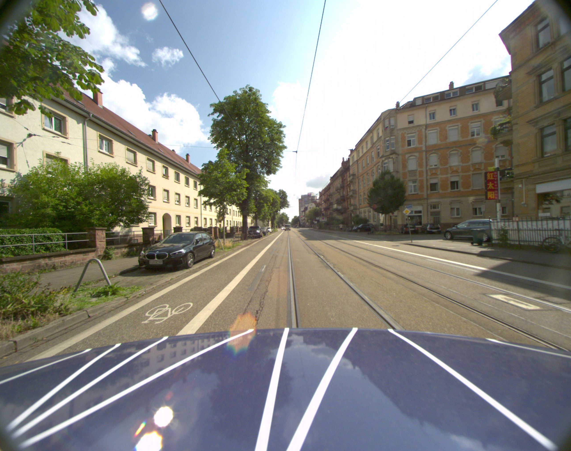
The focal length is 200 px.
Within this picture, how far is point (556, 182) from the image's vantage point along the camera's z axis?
41.1 feet

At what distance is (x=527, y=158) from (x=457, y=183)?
23044 mm

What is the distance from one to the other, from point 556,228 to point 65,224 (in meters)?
23.4

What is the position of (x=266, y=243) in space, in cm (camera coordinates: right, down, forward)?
(-188, 176, 2024)

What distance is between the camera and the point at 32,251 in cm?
738

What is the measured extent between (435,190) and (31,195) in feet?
154

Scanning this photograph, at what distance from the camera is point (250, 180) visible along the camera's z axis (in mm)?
19452

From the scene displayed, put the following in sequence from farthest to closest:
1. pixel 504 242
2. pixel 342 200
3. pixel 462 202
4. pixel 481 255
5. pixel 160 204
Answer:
pixel 342 200, pixel 462 202, pixel 160 204, pixel 504 242, pixel 481 255

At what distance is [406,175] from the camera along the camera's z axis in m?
32.5

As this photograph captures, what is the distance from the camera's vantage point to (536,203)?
13.6 meters

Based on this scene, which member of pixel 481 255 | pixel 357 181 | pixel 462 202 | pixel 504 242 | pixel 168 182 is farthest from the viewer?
pixel 357 181

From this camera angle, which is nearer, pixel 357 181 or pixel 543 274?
pixel 543 274

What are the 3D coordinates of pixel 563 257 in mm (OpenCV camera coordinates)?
(10933, 1261, 7809)

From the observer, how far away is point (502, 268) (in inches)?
273

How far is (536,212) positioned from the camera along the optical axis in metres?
13.6

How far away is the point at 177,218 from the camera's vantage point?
2766cm

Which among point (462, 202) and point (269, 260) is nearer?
point (269, 260)

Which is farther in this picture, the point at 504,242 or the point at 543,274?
the point at 504,242

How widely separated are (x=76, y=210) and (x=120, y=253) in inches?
172

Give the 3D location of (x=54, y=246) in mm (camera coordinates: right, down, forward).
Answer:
(-8970, 819, 7931)

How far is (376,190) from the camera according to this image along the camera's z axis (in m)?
28.9

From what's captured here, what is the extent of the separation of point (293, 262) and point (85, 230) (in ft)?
38.7

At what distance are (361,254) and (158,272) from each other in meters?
9.40
